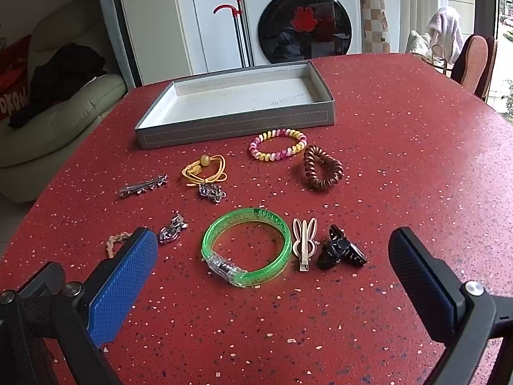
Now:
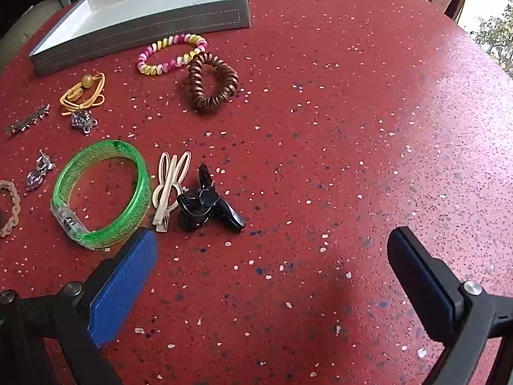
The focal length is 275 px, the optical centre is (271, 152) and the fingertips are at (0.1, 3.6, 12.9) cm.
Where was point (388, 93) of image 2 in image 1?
[442, 171]
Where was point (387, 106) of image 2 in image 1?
[443, 180]
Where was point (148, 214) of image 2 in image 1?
[291, 260]
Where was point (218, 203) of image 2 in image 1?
[350, 247]
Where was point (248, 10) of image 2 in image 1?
[334, 111]
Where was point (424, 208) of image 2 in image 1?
[474, 243]
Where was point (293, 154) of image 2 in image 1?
[387, 217]
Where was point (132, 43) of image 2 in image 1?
[238, 132]
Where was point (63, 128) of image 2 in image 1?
[189, 197]
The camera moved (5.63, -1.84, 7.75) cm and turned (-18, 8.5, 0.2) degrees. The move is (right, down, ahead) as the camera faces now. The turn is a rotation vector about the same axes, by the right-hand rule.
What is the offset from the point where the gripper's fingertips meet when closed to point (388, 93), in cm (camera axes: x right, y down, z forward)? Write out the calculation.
Same point in image 1: (442, 171)
Lens distortion: too large to triangulate
Depth by eye ≈ 20.8 cm
Right of the camera ≈ 9.6 cm
Down from the camera ≈ -4.8 cm
From the fingertips = (right, down, depth) - fingertips = (9.6, -4.8, 20.8) - (0.1, 3.6, 12.9) = (9.5, -8.4, 7.9) cm
Would the fingertips close on that exact spot? no
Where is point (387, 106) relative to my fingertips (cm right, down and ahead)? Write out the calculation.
Same point in image 1: (443, 180)
Lens distortion: too large to triangulate
Depth by eye ≈ 19.8 cm
Right of the camera ≈ 9.0 cm
Down from the camera ≈ -3.5 cm
From the fingertips = (right, down, depth) - fingertips = (9.0, -3.5, 19.8) - (0.1, 3.6, 12.9) = (8.9, -7.1, 6.9) cm
Would the fingertips close on that exact spot? no
